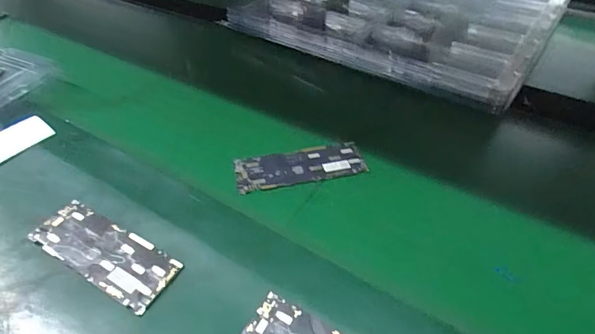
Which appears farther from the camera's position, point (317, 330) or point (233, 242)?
point (233, 242)

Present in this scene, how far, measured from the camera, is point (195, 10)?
0.656 m

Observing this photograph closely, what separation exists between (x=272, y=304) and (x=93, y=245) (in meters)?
0.150

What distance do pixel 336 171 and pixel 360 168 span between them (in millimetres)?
23

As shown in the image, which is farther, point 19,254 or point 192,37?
point 192,37

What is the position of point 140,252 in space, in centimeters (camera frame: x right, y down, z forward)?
(-12.0, 6.5, 28.5)

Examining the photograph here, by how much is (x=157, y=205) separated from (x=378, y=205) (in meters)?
0.193

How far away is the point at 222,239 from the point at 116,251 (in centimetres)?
7.9

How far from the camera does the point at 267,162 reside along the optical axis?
364 mm

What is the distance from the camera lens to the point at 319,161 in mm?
366

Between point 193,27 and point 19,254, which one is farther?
point 193,27

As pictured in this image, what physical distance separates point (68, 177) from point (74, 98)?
16.0cm

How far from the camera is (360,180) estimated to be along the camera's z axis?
0.351 m

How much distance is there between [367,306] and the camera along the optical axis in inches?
9.75

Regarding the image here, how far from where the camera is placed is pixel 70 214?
308 millimetres

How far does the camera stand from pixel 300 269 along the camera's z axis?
0.272m

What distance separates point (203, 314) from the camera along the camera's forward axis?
251 mm

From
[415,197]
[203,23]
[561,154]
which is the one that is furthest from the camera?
[203,23]

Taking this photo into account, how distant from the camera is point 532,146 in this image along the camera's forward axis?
406mm

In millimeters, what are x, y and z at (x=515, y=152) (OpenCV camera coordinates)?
(242, -16, 413)

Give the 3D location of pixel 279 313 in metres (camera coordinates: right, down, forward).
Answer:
(-0.012, 0.097, 0.247)

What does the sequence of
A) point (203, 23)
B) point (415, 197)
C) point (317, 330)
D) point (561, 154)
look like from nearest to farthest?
point (317, 330) < point (415, 197) < point (561, 154) < point (203, 23)

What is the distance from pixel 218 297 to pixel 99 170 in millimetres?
183
